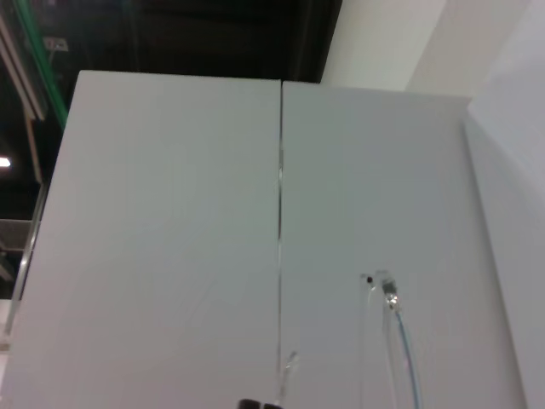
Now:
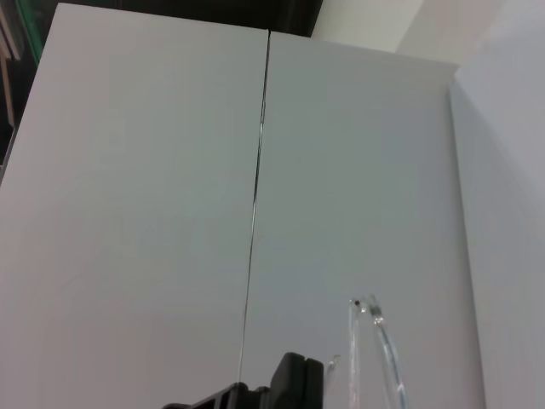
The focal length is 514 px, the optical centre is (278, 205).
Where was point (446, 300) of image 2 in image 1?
[480, 336]
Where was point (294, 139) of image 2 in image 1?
[313, 183]
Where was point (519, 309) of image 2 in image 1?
out of view
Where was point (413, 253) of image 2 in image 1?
[442, 289]
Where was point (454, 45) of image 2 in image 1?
[464, 77]
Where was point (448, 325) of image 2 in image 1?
[484, 362]
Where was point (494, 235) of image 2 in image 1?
[522, 267]
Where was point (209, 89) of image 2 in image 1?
[227, 141]
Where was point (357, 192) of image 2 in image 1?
[379, 231]
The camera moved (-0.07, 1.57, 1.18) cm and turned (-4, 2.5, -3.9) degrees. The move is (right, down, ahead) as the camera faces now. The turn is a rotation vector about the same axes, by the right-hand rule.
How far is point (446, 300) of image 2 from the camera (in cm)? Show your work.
In image 1: (480, 336)
Lens distortion: small
Without the rotation = (480, 336) rotated by (4, -2.5, 3.9) degrees = (444, 309)
Disparity in y = 309 - 300 = 9 px, too small to triangulate
Estimated depth: about 85.5 cm
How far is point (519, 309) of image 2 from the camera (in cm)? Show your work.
In image 1: out of view, so can't triangulate
Estimated depth: about 73.2 cm
